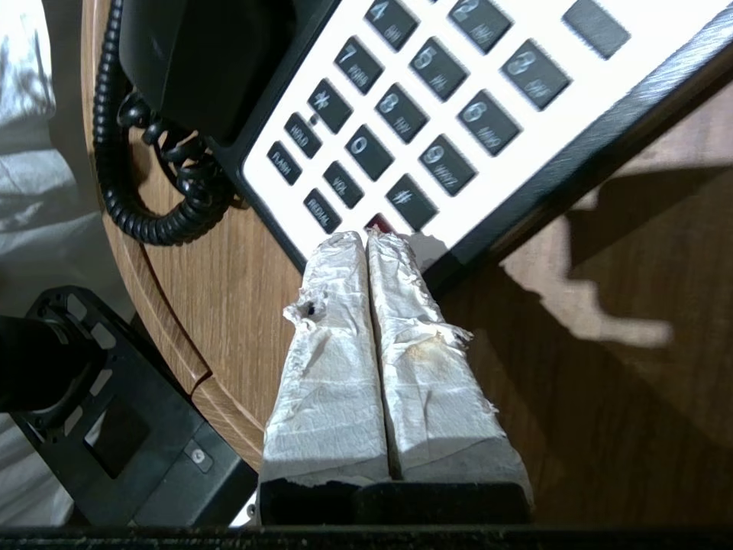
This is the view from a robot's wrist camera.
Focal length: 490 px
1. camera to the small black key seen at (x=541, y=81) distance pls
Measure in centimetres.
11.5 centimetres.
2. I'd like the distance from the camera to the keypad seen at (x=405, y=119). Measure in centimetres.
13.8 centimetres.
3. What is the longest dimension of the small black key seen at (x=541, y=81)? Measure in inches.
0.6 inches.
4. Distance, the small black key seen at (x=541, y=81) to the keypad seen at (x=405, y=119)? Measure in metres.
0.037 metres.
